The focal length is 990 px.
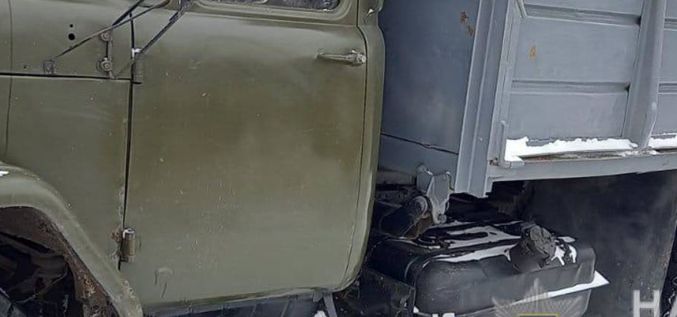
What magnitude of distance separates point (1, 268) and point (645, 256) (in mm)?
2930

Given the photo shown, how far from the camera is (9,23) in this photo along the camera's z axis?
268 cm

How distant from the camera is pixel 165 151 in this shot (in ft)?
9.89

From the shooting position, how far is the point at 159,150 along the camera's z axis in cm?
300

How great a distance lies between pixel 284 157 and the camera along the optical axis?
3316mm

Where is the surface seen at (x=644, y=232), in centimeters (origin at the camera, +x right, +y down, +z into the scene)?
(143, 34, 466)

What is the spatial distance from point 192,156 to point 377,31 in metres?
0.89

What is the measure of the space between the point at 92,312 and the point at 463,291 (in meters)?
1.55

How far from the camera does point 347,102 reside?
3454 mm

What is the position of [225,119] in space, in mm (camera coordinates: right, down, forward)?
(-357, -125, 3136)

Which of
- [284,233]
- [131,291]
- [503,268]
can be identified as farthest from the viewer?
[503,268]

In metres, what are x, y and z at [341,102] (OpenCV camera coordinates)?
(0.01, -0.20, 3.43)

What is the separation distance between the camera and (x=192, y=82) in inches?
119

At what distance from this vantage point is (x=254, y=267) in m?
3.34

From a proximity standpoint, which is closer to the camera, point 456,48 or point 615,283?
point 456,48

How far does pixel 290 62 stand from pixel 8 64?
3.09 ft

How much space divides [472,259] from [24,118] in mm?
2001

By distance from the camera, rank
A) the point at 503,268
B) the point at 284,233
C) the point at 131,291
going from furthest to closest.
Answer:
1. the point at 503,268
2. the point at 284,233
3. the point at 131,291

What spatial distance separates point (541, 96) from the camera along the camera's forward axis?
3.73 metres

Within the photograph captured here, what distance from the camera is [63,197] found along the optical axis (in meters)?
2.82

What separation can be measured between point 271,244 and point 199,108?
57 centimetres

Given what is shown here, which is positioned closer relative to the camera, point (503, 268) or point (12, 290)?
point (12, 290)
